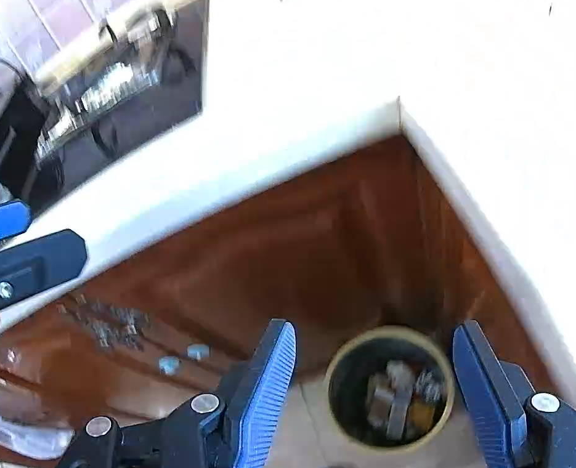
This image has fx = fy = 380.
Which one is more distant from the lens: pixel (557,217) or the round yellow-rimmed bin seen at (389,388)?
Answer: The round yellow-rimmed bin seen at (389,388) sits farther back.
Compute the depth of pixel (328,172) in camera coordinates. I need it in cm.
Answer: It's roughly 32.2 centimeters from the lens.
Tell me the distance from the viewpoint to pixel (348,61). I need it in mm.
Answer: Its depth is about 291 millimeters.
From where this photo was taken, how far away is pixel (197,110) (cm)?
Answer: Roughly 31.7 centimeters from the viewpoint.
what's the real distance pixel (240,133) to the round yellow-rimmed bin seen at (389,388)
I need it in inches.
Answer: It's about 27.5 inches.
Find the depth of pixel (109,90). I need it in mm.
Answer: Pixel (109,90) sits about 403 millimeters away.
